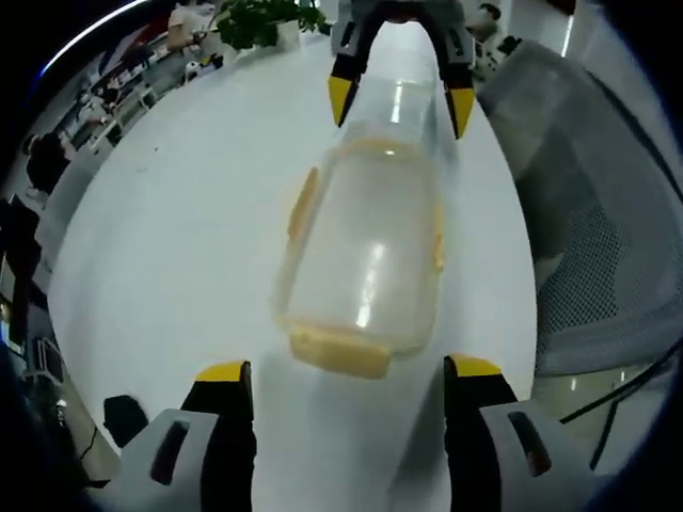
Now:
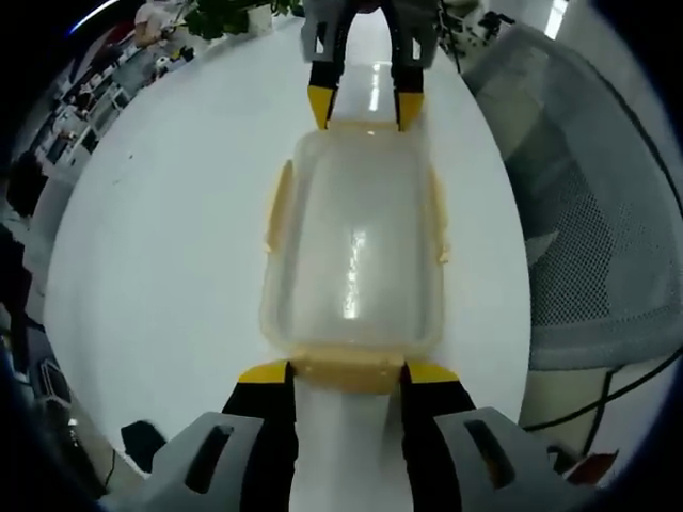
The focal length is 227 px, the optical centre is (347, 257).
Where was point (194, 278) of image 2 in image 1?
[209, 263]
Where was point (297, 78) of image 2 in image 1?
[323, 93]
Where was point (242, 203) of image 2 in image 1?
[264, 198]
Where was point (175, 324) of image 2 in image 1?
[183, 305]
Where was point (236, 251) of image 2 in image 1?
[254, 240]
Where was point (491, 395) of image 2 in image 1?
hidden
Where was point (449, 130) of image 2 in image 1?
[463, 147]
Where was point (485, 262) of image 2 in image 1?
[491, 269]
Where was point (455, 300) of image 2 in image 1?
[460, 302]
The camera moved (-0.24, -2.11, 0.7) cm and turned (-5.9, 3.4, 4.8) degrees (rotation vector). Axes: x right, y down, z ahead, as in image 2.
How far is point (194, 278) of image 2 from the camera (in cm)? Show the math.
In image 1: (209, 263)
Lens distortion: too large to triangulate
Depth by eye ≈ 16.8 cm
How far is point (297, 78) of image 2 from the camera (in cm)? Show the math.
In image 1: (323, 93)
Lens distortion: too large to triangulate
Depth by eye ≈ 25.8 cm
